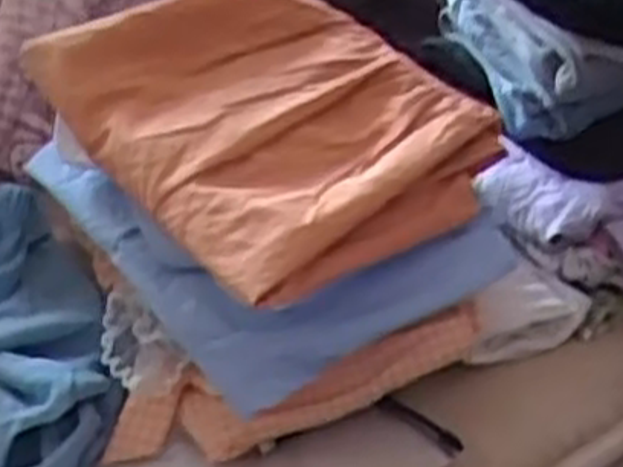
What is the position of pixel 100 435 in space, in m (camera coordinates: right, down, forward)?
(-0.133, 0.127, 0.739)

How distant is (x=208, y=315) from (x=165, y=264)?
0.141 ft

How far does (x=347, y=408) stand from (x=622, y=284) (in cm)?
20.7

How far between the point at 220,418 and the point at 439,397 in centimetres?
13.5

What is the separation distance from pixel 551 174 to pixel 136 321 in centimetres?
29.0

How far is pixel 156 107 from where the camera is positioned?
2.429 feet

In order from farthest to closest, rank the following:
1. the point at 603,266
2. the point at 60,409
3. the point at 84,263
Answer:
the point at 84,263
the point at 603,266
the point at 60,409

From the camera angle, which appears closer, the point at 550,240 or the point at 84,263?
the point at 550,240

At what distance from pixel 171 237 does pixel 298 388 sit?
0.114 m

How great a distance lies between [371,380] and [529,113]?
0.215 m

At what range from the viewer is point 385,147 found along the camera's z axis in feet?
2.271

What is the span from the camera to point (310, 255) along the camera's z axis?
0.629 metres

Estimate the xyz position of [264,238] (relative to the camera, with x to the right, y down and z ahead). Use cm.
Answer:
(-2.5, 0.3, 63.3)

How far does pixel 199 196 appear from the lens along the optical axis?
66.3cm

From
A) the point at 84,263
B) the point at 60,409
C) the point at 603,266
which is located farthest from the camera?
the point at 84,263

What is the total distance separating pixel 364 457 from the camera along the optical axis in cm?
72.1

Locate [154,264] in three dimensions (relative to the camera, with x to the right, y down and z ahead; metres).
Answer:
(-0.094, 0.019, 0.709)

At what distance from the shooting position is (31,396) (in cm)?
71.1

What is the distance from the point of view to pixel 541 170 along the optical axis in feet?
2.626

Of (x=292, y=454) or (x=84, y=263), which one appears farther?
(x=84, y=263)

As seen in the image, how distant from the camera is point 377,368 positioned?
0.713 metres

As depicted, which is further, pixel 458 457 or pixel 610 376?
pixel 610 376

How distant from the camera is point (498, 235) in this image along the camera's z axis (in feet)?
2.376
